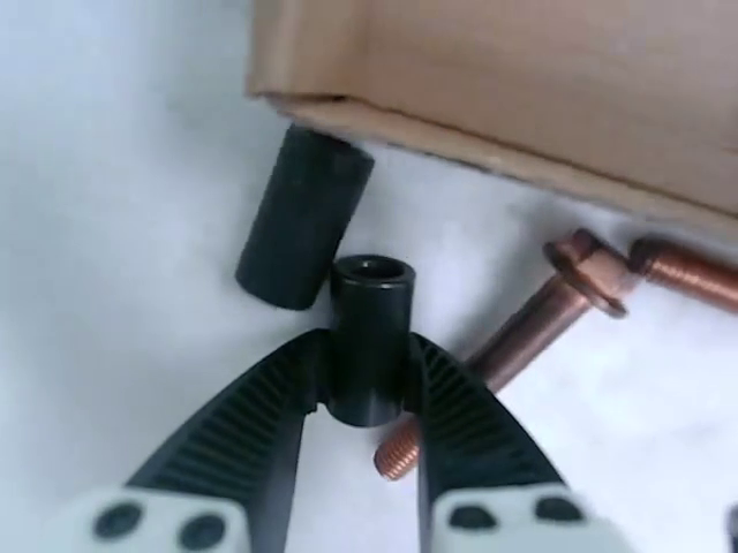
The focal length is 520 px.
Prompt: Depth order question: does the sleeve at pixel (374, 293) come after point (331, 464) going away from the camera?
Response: No.

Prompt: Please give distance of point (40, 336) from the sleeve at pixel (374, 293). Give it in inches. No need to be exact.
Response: Around 3 in.

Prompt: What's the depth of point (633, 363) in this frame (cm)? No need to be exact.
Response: Around 12 cm.

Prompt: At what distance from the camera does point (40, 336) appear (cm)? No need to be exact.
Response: Around 13 cm.

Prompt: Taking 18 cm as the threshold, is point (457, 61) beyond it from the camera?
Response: No.

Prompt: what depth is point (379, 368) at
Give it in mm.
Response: Around 112 mm.

